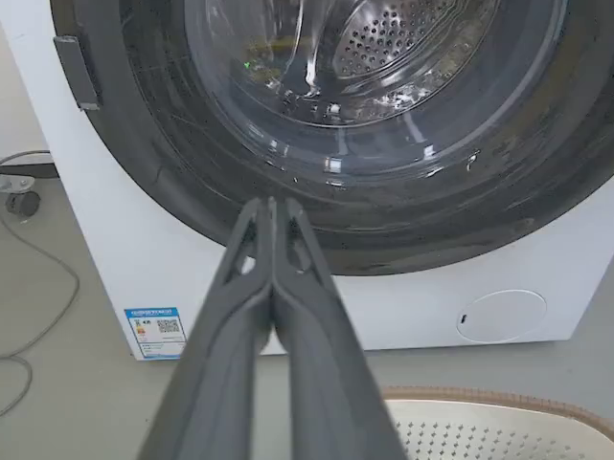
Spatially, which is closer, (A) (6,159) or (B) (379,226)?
(B) (379,226)

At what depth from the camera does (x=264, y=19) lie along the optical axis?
398mm

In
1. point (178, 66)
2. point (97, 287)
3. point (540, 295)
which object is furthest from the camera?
point (97, 287)

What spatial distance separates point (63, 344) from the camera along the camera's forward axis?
2.389 feet

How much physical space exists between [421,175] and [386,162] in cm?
4.2

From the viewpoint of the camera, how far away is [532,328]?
65.0cm

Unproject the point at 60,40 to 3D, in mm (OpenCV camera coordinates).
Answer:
(-187, -143, 331)

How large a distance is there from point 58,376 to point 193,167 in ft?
1.511

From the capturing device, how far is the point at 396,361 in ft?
2.260

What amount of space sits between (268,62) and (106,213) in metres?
0.233

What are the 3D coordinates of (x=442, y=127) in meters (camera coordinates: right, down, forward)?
(0.132, -0.101, 0.463)

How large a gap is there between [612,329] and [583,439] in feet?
1.044

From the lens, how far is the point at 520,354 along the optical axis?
692 mm

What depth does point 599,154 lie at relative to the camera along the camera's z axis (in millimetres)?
402

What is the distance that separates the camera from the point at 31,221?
0.972 metres

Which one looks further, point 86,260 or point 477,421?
point 86,260

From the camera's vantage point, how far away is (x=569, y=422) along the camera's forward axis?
467mm

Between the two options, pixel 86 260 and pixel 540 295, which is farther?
pixel 86 260

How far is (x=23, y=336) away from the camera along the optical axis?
747mm

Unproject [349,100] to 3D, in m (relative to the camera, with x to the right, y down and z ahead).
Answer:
(0.041, -0.129, 0.462)

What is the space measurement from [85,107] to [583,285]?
59.2 centimetres

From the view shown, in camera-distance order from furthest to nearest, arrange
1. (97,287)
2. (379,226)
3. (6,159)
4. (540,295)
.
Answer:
1. (6,159)
2. (97,287)
3. (540,295)
4. (379,226)

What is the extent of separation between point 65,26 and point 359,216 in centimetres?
30.2
